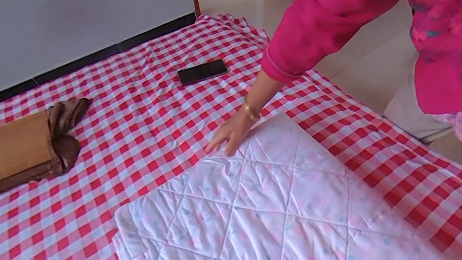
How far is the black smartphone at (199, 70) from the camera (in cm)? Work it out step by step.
Edge pixels: (179, 79), (225, 65)
Actual size across the line of sight ≈ 16.7 cm
Size in pixels = sqrt((225 - 179)^2 + (79 - 65)^2) = 48 px
Focal length ≈ 240 px
Distance from the camera = focal length * actual size / size in pixels = 240 * 16.7 / 48 = 83.5 cm
